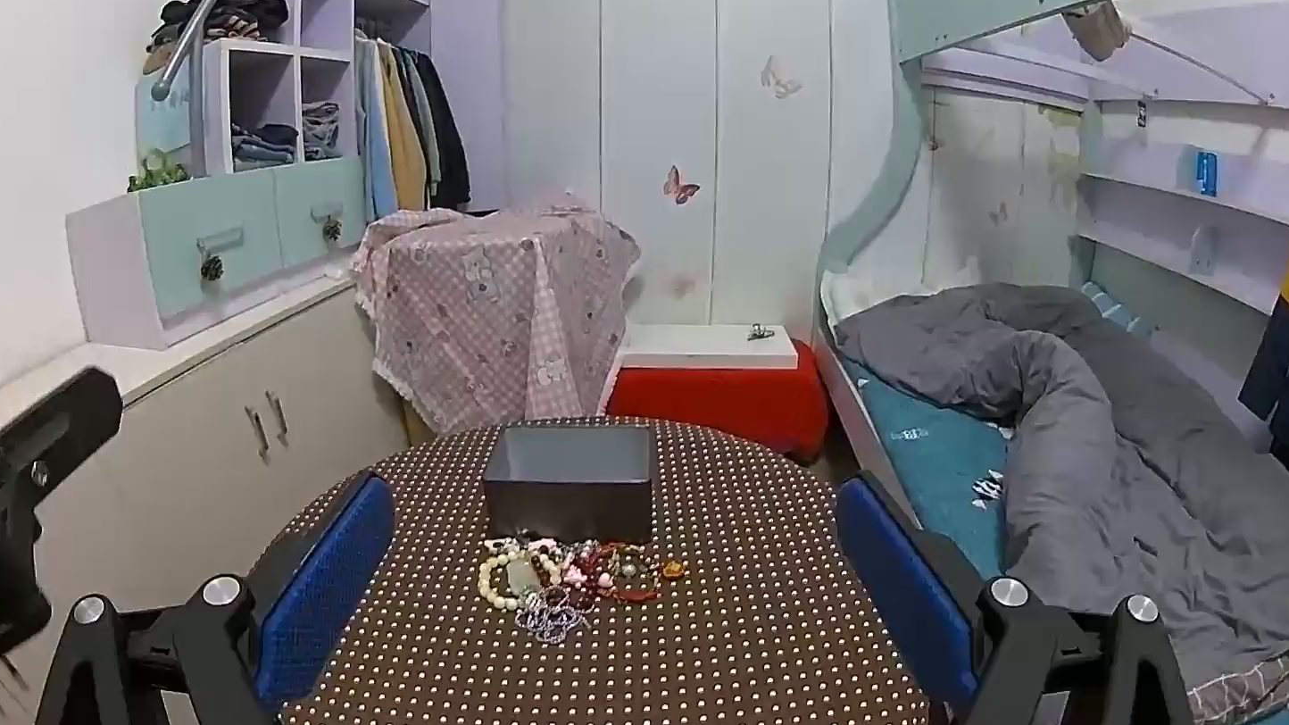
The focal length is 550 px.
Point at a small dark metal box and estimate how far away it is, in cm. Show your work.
Location: (571, 484)
Endpoints: (484, 481), (652, 484)
Span in pixels = sqrt((652 - 484)^2 + (484 - 481)^2) = 168 px
Real span ≈ 13.8 cm
Depth = focal length * real span / span in pixels = 550 * 13.8 / 168 = 45.2 cm
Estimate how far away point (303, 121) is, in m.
1.12
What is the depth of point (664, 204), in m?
1.85
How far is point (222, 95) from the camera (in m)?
0.84
